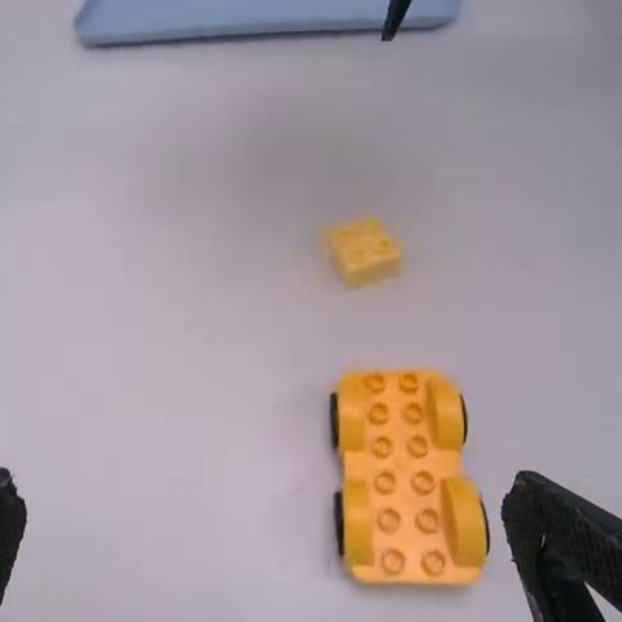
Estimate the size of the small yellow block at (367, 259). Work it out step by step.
True span ~ 4.0 cm
Opposite edges: (354, 220), (375, 281)
Apparent span = sqrt((375 - 354)**2 + (281 - 220)**2) = 65 px
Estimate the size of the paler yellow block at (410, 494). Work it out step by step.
True span ~ 9.2 cm
Opposite edges: (405, 371), (414, 582)
Apparent span = sqrt((414 - 405)**2 + (582 - 371)**2) = 211 px
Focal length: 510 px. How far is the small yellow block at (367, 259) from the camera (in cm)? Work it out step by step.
Depth = focal length * true span / apparent span = 510 * 4.0 / 65 = 31.4 cm
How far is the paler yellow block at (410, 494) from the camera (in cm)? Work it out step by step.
Depth = focal length * true span / apparent span = 510 * 9.2 / 211 = 22.2 cm
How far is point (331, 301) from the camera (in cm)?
30.3
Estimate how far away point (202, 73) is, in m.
0.458
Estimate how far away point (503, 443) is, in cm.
24.5
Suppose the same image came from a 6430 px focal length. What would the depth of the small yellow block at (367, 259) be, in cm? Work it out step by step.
Depth = focal length * true span / apparent span = 6430 * 4.0 / 65 = 395.7 cm
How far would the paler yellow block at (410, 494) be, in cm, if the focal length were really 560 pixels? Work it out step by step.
Depth = focal length * true span / apparent span = 560 * 9.2 / 211 = 24.4 cm
